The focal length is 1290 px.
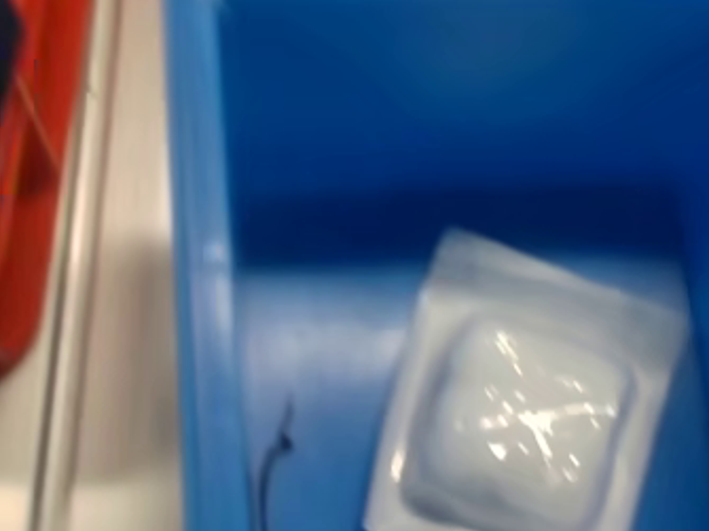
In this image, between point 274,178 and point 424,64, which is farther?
point 274,178

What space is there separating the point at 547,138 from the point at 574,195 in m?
0.040

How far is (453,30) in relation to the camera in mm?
283

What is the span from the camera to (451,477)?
0.331 meters

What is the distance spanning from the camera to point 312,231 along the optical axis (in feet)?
1.218

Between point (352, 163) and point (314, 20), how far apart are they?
0.080 meters

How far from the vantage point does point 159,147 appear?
0.378m

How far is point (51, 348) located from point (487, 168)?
12.8cm

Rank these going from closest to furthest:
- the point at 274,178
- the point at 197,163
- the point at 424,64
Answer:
the point at 197,163 < the point at 424,64 < the point at 274,178

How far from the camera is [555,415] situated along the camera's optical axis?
0.329 meters

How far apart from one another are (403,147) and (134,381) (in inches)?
3.81

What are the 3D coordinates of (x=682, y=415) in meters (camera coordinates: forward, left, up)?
(0.363, -0.093, -0.043)

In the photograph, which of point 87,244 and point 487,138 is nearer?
point 487,138

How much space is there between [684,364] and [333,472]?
105mm

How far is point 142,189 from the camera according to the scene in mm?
374

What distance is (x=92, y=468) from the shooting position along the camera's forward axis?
0.352 metres

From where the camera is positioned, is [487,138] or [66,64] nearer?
[487,138]

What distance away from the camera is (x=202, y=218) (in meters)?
0.247

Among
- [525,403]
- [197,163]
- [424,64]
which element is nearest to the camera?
[197,163]

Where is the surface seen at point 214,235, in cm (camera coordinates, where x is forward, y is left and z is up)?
(24.6, 2.6, 0.6)

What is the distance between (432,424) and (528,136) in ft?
0.264

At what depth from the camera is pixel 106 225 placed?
370 millimetres

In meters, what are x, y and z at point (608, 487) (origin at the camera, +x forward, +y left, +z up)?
(0.336, -0.066, -0.058)
